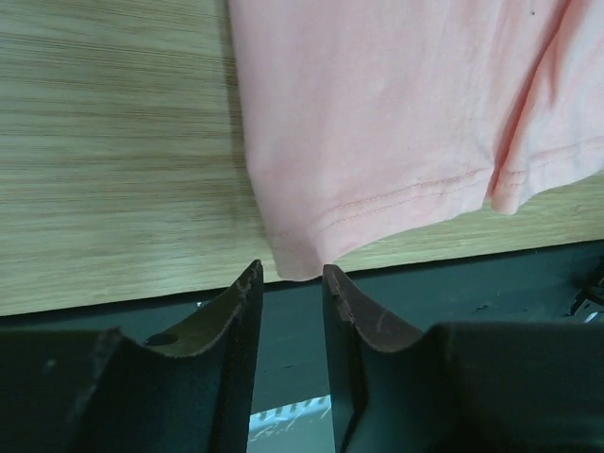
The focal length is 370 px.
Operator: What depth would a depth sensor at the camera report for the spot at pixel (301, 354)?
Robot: From the viewpoint of this photo, the spot at pixel (301, 354) is 211 millimeters away.
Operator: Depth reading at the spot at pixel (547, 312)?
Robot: From the viewpoint of this photo, the spot at pixel (547, 312) is 313 millimeters away.
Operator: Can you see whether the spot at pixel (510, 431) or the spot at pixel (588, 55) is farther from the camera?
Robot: Of the spot at pixel (510, 431) and the spot at pixel (588, 55), the one sitting further away is the spot at pixel (588, 55).
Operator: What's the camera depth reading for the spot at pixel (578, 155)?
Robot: The camera depth at the spot at pixel (578, 155) is 205 millimeters.
